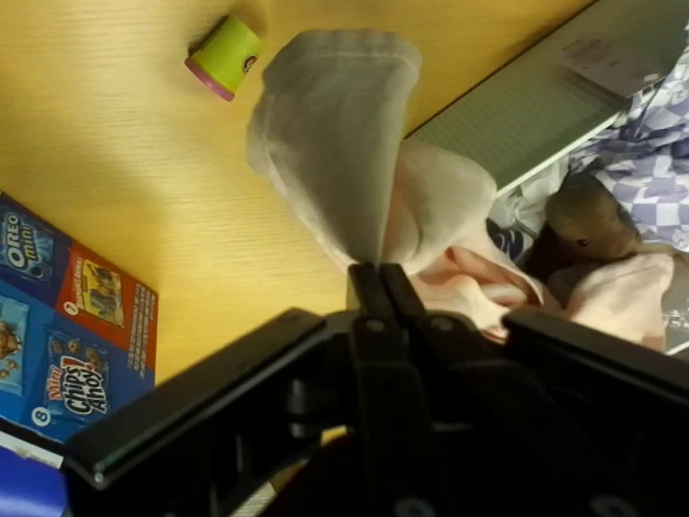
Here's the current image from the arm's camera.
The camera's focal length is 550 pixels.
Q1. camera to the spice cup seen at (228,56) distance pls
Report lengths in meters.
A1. around 0.45 meters

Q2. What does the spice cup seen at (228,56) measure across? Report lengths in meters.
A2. around 0.06 meters

